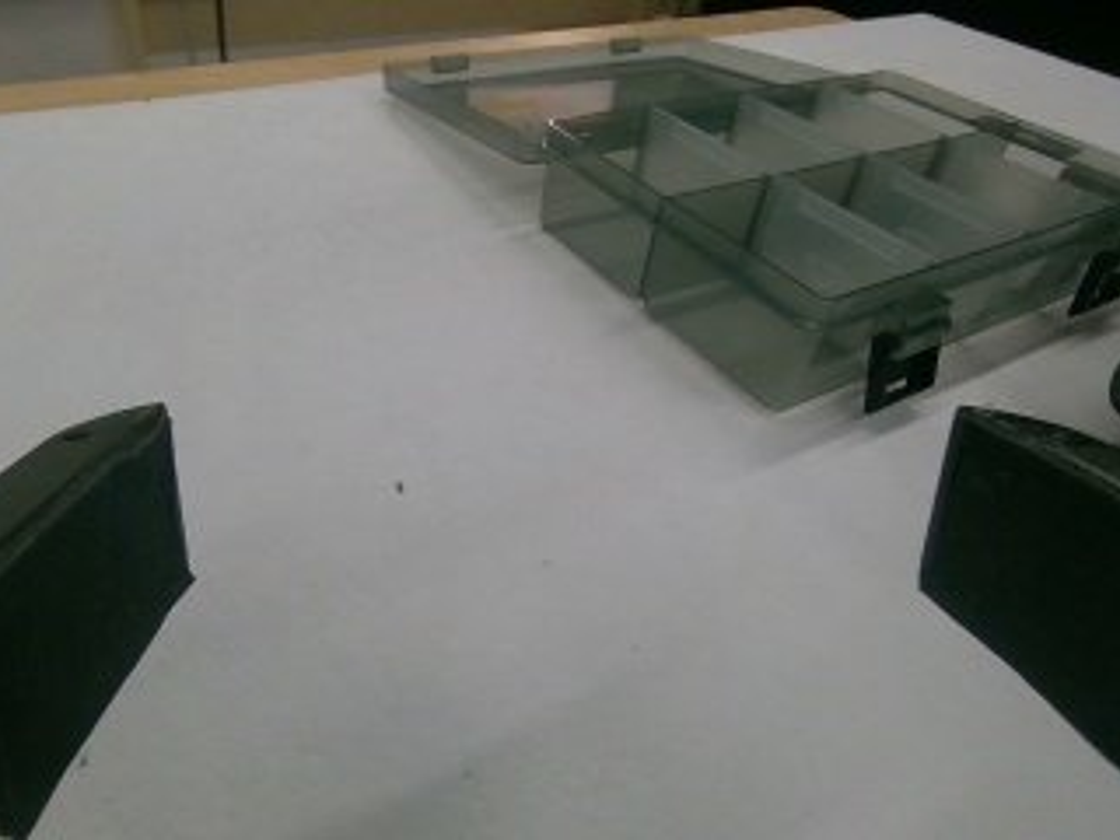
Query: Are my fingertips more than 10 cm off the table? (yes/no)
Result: no
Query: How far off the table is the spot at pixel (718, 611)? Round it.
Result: 0 cm
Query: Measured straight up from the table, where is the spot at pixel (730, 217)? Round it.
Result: 3 cm
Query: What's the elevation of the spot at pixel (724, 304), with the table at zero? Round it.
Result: 2 cm
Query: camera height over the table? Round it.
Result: 15 cm
